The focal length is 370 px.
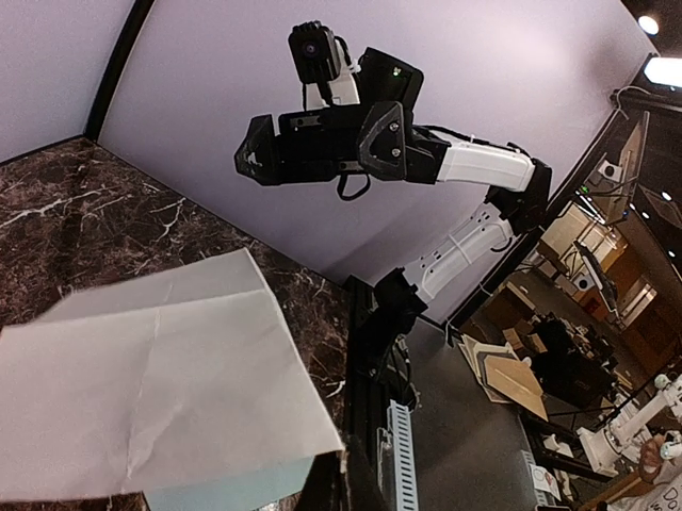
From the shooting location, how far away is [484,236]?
1.816ft

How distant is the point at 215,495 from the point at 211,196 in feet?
2.09

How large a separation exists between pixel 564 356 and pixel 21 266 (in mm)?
3699

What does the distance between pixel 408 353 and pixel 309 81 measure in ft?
1.91

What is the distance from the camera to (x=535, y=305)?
347.9cm

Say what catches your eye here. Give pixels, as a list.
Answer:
- letter (161, 384)

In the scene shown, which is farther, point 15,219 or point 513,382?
point 513,382

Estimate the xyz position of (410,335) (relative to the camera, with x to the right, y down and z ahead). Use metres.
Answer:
(0.175, 0.174, 0.785)

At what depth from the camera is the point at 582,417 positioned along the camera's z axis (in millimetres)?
2837

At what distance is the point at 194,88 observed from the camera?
68.8 cm

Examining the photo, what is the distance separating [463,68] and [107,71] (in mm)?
770

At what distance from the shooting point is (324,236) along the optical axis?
2.682ft

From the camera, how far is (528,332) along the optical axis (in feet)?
10.74

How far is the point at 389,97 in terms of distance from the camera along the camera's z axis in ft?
1.18

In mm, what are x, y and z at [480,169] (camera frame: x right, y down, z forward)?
(199, -117, 455)

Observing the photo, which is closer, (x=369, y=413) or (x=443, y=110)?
(x=369, y=413)

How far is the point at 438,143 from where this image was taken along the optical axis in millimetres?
407

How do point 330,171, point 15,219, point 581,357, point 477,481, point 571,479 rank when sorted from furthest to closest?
point 581,357 > point 571,479 > point 477,481 > point 15,219 > point 330,171
